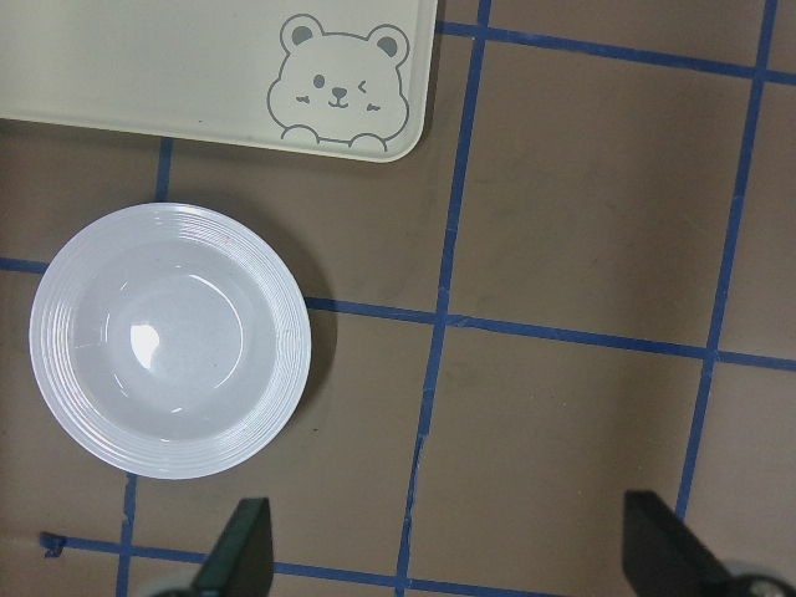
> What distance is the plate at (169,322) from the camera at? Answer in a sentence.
From the viewpoint of this photo, the plate at (169,322) is 48.3 centimetres away.
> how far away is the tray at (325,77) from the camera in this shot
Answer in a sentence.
Relative to the camera, the tray at (325,77) sits at a depth of 47.2 centimetres.
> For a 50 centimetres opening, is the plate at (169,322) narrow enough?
yep
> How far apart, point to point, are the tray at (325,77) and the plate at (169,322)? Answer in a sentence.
A straight line from the tray at (325,77) to the plate at (169,322) would be 24.0 centimetres long.
